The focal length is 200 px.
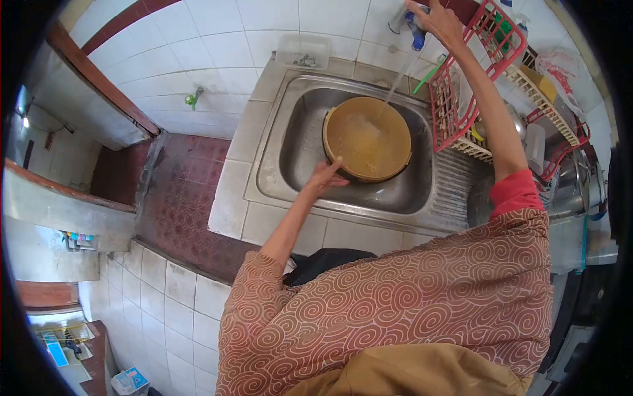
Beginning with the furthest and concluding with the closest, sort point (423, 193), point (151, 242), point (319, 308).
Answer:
point (151, 242)
point (423, 193)
point (319, 308)

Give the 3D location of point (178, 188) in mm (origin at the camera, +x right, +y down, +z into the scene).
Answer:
(-1146, -39, 1436)

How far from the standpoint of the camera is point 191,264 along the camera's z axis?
131.7cm

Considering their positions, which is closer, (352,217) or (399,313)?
(399,313)

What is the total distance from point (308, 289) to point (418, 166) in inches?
21.37

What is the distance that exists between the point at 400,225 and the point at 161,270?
1672 mm

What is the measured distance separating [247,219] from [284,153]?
213mm

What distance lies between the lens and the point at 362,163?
62.3cm

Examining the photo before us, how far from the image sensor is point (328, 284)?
10.75 inches

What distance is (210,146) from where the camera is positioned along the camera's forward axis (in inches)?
59.84

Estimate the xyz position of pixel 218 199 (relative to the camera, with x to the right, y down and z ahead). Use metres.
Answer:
(-0.252, 0.016, 0.489)

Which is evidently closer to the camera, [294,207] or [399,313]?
[399,313]

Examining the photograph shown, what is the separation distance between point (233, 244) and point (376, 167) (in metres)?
1.112

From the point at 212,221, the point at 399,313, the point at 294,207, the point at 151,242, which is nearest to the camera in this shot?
the point at 399,313

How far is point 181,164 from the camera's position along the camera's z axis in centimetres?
149.9

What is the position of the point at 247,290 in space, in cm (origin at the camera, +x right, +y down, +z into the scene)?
(-10.5, 15.2, 27.6)

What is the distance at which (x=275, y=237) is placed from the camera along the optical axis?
14.63 inches

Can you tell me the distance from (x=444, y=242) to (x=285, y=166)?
45.1cm

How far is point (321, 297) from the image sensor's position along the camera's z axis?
0.823 ft

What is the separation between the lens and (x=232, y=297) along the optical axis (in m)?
0.269

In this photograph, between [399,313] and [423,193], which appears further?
[423,193]

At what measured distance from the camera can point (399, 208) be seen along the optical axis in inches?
23.10

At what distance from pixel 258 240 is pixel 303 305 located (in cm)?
26.2
